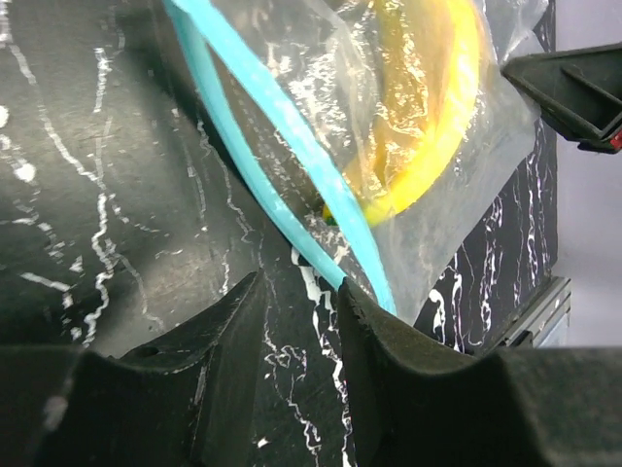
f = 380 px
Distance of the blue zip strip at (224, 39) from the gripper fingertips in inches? The gap is 3.8 inches.
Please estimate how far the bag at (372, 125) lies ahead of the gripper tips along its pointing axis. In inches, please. Approx. 4.6 inches.
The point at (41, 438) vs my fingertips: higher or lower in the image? The point at (41, 438) is lower in the image.
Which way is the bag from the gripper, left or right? The answer is right.
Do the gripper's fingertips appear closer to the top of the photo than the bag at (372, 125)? No.
